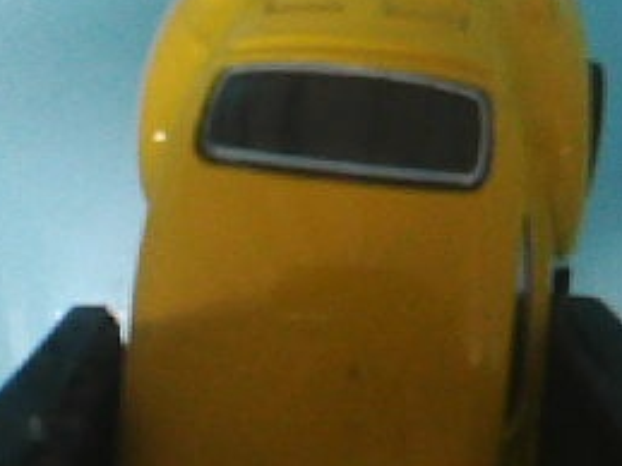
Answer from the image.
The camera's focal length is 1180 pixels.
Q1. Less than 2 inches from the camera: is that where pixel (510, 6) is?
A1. no

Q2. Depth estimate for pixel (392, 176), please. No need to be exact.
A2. Around 10 centimeters.

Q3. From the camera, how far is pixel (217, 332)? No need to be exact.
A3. I'd say 10 centimeters.

